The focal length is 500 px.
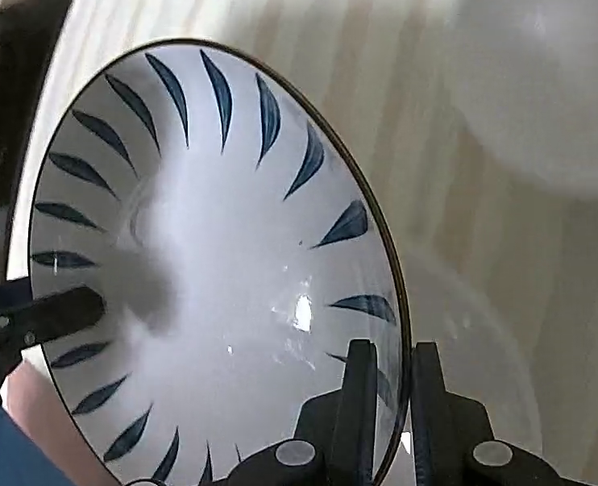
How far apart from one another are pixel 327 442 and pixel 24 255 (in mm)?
479

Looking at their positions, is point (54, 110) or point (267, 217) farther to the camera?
point (54, 110)

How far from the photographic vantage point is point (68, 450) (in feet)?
1.31

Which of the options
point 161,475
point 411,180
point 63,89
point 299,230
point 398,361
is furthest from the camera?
point 63,89

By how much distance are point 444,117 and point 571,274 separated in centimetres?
10.1

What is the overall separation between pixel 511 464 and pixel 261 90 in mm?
125

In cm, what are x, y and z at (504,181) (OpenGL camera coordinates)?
(9.7, 2.9, -21.9)

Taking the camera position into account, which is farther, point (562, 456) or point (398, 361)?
point (562, 456)

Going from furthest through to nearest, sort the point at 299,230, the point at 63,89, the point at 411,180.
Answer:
1. the point at 63,89
2. the point at 411,180
3. the point at 299,230

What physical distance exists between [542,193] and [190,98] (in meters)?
0.16

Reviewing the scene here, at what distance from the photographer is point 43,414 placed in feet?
1.40

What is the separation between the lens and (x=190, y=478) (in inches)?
6.98

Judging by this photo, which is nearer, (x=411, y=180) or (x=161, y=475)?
(x=161, y=475)

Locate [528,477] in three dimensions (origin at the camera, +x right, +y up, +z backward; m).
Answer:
(0.036, -0.039, -0.068)

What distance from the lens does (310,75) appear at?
0.28m

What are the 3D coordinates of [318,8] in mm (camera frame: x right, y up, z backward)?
(8, 146, -284)

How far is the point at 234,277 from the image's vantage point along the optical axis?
181mm

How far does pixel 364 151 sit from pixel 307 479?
206mm

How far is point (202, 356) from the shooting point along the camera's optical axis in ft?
0.62

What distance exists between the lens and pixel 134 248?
20.8cm

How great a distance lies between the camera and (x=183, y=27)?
1.158ft

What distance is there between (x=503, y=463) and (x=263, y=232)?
116mm

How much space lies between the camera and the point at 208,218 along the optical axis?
0.18 m
